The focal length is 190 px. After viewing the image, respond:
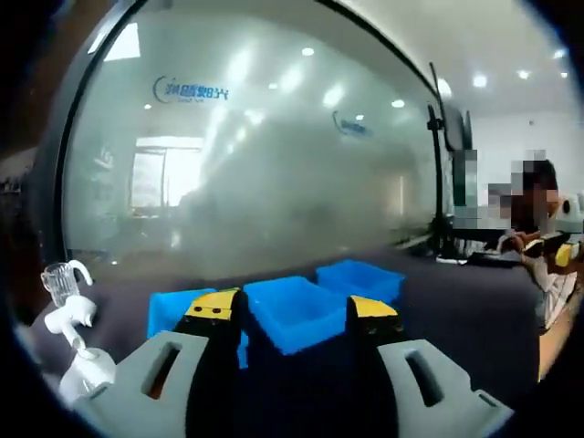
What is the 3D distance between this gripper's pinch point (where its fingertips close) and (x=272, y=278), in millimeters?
401

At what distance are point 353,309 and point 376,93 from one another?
1097mm

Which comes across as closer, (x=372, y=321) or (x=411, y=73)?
(x=372, y=321)

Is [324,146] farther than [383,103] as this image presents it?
No

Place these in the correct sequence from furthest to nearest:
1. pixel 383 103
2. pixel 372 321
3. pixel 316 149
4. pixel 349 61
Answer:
pixel 383 103, pixel 349 61, pixel 316 149, pixel 372 321

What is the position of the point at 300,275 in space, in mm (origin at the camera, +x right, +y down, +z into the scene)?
(8, 183, 527)

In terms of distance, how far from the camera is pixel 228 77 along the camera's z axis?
461 mm

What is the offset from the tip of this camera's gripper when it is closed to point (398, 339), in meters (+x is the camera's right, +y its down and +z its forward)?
(0.042, 0.001, -0.068)

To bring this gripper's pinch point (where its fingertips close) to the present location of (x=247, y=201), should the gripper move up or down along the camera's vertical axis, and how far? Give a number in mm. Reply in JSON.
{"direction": "up", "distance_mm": 76}

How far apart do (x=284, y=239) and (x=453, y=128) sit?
0.748m

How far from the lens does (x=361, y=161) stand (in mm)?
780

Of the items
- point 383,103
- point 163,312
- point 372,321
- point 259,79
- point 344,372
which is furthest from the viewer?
point 383,103

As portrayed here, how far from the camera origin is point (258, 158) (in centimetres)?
53.8

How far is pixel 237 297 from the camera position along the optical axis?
9.4 cm

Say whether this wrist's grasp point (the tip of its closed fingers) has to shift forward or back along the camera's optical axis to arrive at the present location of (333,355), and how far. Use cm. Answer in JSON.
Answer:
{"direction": "forward", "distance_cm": 7.7}

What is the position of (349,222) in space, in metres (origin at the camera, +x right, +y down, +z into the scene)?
(0.203, 0.047, 0.750)

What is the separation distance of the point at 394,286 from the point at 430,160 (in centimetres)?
141.0

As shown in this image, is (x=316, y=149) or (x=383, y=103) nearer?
(x=316, y=149)

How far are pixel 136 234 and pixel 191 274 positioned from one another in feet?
0.614

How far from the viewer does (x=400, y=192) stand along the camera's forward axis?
3.191ft

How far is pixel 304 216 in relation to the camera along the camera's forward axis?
0.633 meters

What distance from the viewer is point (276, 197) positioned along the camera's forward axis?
1.887ft

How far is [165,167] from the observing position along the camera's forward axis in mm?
403

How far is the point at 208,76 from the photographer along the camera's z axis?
0.428 metres

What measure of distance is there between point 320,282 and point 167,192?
43.4 cm

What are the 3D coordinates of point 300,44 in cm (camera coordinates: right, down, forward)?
(1.2, -68.9, 58.6)

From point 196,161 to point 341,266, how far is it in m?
0.456
